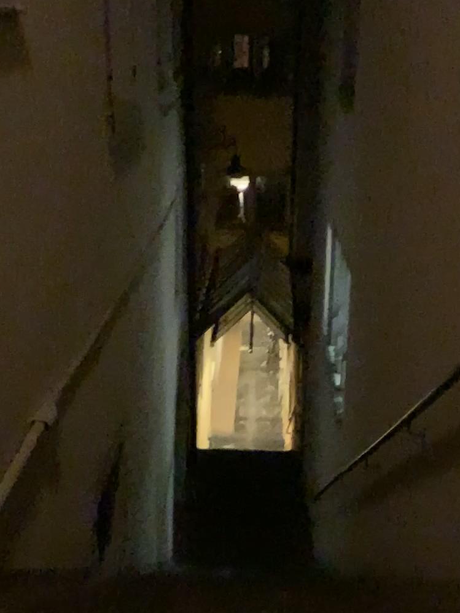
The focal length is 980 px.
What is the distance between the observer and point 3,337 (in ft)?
11.1

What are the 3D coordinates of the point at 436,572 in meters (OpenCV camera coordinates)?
(0.87, 1.12, 4.00)

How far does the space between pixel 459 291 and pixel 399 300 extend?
47 centimetres

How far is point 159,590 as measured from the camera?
2.44 metres

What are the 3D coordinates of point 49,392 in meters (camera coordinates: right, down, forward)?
(-0.75, 0.36, 4.10)

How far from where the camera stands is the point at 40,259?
3.89 meters

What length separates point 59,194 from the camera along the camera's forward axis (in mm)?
4147

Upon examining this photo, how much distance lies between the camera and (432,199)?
429 cm

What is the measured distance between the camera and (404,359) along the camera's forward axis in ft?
14.7

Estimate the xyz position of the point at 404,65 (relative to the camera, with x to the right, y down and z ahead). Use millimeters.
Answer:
(821, -1125, 4703)

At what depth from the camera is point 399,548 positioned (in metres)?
4.27

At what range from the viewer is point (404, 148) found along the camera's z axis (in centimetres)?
458

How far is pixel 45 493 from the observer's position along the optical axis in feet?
13.3
